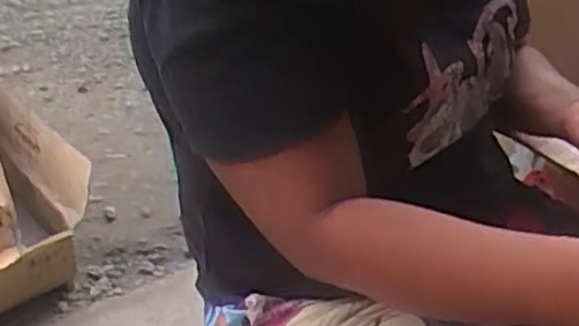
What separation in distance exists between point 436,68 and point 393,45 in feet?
0.139

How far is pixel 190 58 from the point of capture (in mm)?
598

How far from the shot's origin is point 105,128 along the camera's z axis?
2.141 meters

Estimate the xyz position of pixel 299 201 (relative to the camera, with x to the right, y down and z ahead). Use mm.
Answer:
(7, 29, 574)

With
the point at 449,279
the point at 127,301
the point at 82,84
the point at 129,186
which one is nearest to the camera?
the point at 449,279

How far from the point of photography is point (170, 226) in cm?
172.0

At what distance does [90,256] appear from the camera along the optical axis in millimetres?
1680

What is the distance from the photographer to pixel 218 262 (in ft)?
2.544

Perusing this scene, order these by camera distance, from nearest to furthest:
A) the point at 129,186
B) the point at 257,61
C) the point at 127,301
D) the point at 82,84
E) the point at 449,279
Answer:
the point at 449,279, the point at 257,61, the point at 127,301, the point at 129,186, the point at 82,84

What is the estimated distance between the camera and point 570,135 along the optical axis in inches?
28.59

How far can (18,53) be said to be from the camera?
260.9cm

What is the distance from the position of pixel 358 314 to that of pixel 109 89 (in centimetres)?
179.3

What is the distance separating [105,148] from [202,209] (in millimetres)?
1330

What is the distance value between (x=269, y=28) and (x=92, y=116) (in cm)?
170.3

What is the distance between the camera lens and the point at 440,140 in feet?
2.303

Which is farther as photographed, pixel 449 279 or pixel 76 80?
pixel 76 80

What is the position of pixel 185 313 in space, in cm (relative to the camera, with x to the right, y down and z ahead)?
(-20.8, 30.0, 151.6)

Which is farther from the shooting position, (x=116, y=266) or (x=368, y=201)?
(x=116, y=266)

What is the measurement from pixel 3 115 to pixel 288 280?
4.124 feet

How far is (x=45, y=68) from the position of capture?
2.480m

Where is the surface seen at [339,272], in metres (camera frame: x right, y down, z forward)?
(0.038, 0.083, 0.588)

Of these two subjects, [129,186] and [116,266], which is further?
[129,186]

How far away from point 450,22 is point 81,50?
221.0 cm
